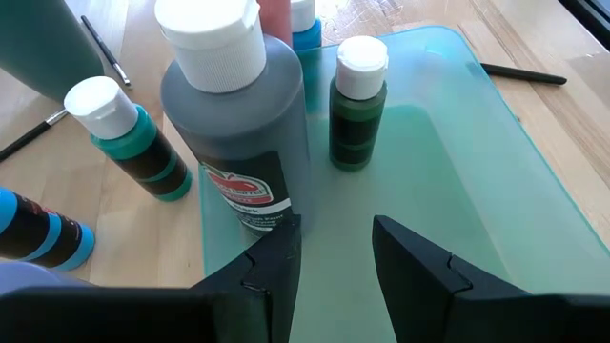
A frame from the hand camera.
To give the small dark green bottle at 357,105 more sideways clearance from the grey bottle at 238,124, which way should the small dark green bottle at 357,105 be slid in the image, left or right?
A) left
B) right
B) right
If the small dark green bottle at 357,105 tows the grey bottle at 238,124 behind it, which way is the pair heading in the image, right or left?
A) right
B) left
A) right
